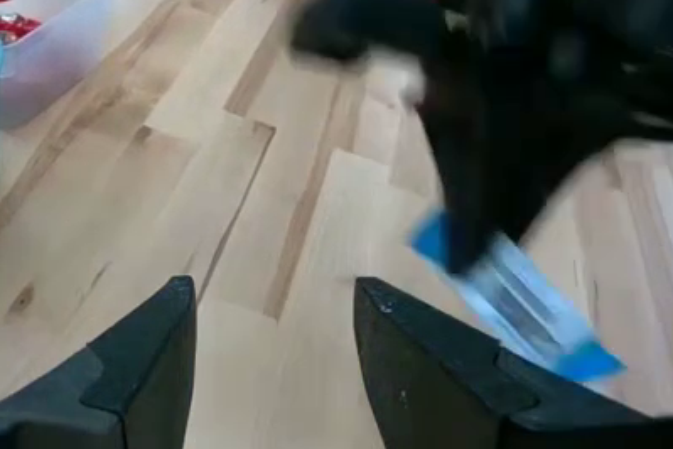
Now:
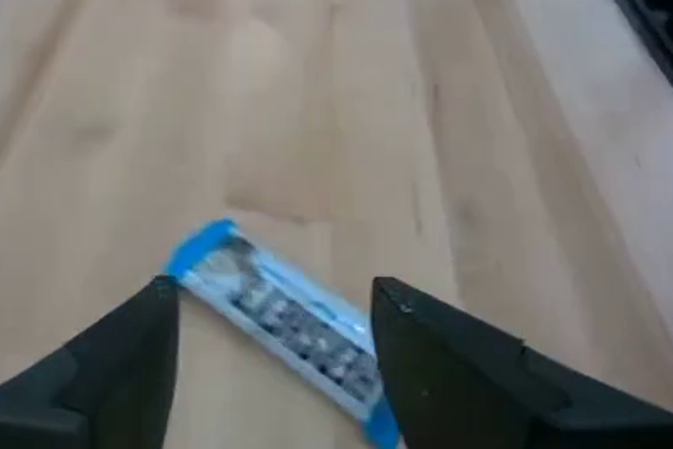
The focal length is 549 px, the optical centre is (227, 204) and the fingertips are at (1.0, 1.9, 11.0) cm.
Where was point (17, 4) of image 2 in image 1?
[282, 156]
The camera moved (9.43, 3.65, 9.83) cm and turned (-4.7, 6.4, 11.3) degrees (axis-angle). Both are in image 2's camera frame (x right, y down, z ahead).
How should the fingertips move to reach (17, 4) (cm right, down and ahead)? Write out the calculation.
Match in image 1: (282, 156)
Lens distortion: small
With the camera's turn undone = (282, 156) rotated by (4.7, -6.4, -11.3) degrees = (206, 107)
Shift in x = 206 - 17 = 189 px
Pixels from centre = 206 - 227 = -21 px
Depth = (focal length × move right - pixels from centre × move ahead) / shift = (549 × 9.43 - (-21) × 9.83) / 189 = (5177.07 - (-206.43)) / 189 = 5383.5 / 189 = 28.5 cm
Right of the camera ≈ -11.0 cm
Down from the camera ≈ -10.5 cm
Offset = (right, down, depth) - fingertips = (-11.0, -10.5, 28.5) - (1.0, 1.9, 11.0) = (-12.0, -12.4, 17.5) cm
Between the fingers? no
